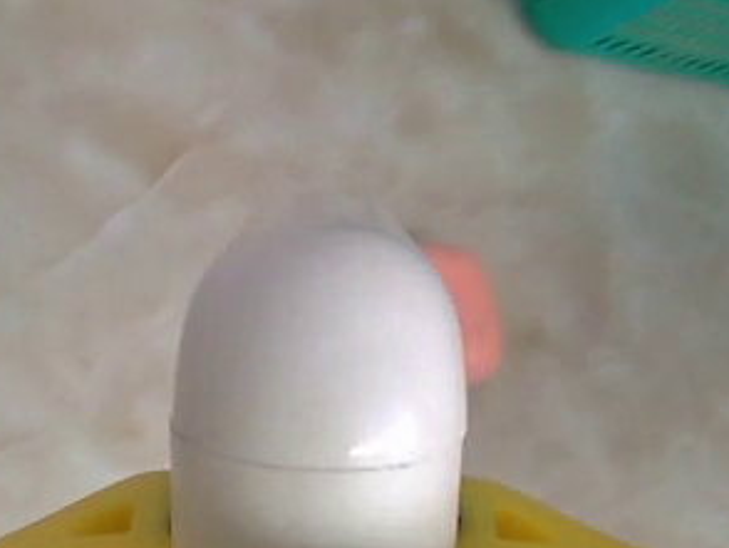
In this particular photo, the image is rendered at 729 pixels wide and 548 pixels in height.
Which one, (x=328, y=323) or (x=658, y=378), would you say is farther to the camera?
(x=658, y=378)

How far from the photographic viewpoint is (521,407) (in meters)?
0.320

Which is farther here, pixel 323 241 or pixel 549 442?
pixel 549 442

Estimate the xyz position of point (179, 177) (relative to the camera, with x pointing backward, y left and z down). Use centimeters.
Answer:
(-28.2, 5.4, -2.8)

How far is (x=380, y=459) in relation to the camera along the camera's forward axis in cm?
6.4

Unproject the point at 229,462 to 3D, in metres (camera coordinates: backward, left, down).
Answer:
(-0.065, 0.009, 0.012)

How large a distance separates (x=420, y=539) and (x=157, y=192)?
221mm

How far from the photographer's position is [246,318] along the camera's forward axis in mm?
69

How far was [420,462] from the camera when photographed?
66 mm

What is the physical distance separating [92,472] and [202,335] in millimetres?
173

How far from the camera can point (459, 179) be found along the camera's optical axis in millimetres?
353

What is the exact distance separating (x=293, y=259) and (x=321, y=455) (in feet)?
0.047

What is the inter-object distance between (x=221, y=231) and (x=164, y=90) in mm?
49

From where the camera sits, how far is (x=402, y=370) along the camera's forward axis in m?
0.067

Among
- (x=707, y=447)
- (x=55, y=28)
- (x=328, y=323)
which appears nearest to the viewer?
(x=328, y=323)

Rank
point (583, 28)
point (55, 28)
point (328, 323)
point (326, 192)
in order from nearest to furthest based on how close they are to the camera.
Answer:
point (328, 323) → point (55, 28) → point (326, 192) → point (583, 28)

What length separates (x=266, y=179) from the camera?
0.986 ft

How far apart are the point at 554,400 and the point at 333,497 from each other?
0.903 feet

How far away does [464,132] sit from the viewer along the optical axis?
36.7cm

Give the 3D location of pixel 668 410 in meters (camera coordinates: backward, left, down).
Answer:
(-0.360, -0.108, 0.048)

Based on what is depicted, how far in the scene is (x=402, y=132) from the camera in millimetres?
347

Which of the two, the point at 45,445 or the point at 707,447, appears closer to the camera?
the point at 45,445

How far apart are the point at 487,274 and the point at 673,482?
9.4 cm
